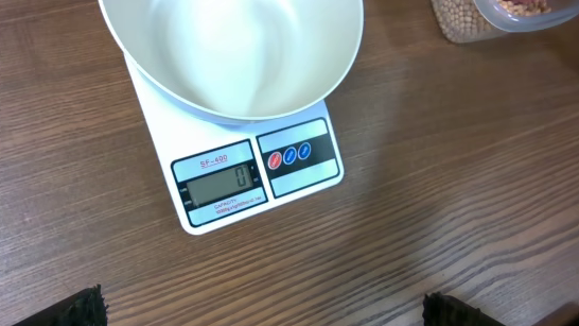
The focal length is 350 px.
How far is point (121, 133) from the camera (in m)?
0.280
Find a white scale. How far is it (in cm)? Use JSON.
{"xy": [241, 169], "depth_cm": 28.6}
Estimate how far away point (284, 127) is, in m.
0.298
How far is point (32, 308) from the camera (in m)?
0.251
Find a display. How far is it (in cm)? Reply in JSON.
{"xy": [224, 183], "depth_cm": 28.2}
